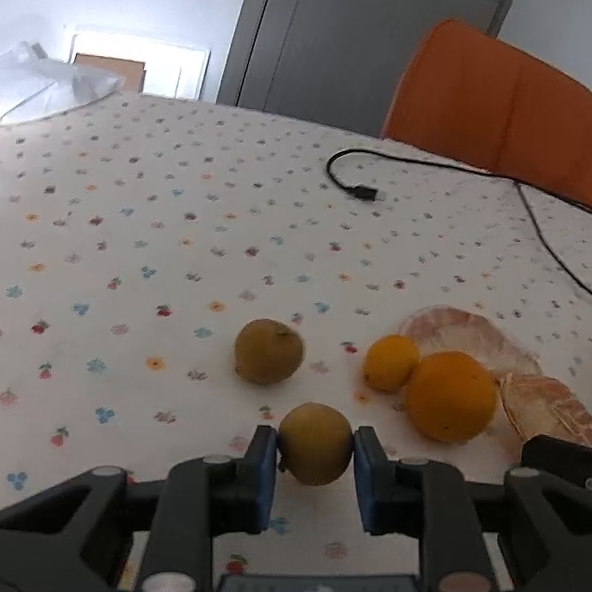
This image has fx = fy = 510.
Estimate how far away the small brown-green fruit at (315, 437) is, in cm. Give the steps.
Real span ≈ 2.5 cm
Edges: (315, 402), (315, 486)
Span in pixels = 486 − 402 = 84 px
Distance from the camera = focal length × real span / span in pixels = 510 × 2.5 / 84 = 15.2 cm
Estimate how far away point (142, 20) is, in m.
1.33
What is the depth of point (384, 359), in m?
0.22
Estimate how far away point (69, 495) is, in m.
0.08
